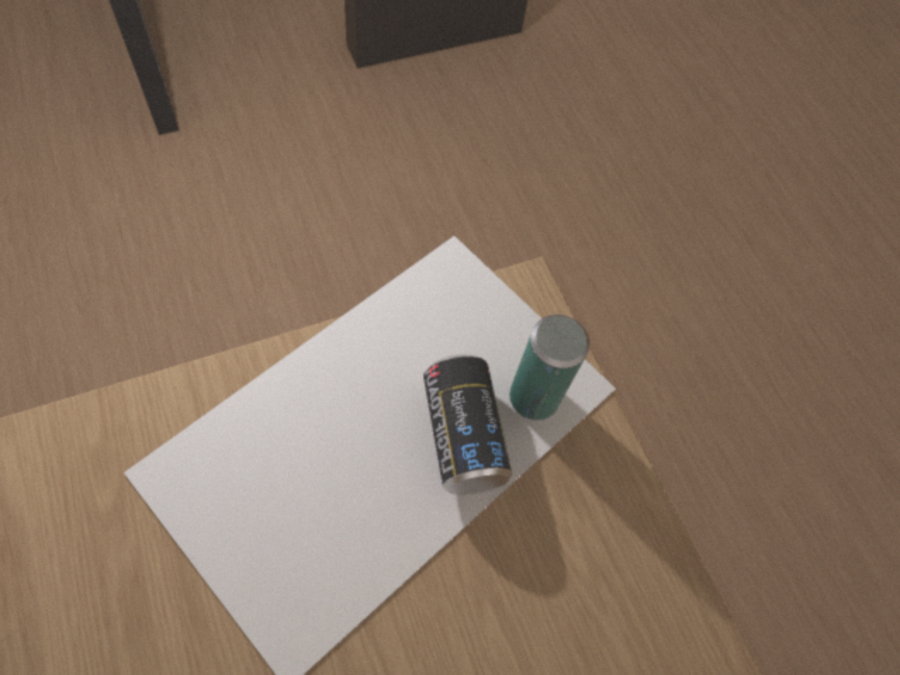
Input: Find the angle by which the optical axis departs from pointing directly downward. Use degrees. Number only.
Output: 28
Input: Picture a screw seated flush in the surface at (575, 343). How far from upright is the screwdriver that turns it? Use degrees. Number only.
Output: 0
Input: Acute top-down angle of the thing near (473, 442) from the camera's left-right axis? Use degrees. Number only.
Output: 80
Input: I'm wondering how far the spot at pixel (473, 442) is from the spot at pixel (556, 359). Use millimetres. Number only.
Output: 109
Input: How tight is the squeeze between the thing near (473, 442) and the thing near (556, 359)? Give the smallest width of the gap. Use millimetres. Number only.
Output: 21
